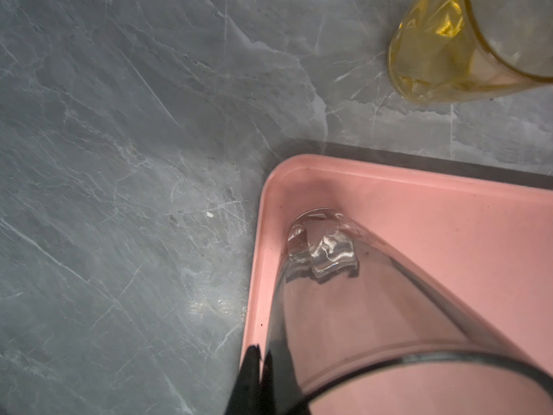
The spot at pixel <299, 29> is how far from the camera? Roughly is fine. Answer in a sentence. The scene depth at the spot at pixel <299, 29> is 7 inches.
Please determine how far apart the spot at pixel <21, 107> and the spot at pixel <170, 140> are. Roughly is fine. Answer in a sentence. The Euclidean distance from the spot at pixel <21, 107> to the spot at pixel <170, 140> measures 5 inches.
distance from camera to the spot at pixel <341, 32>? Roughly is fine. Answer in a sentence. Measured from the camera, the spot at pixel <341, 32> is 7 inches away.
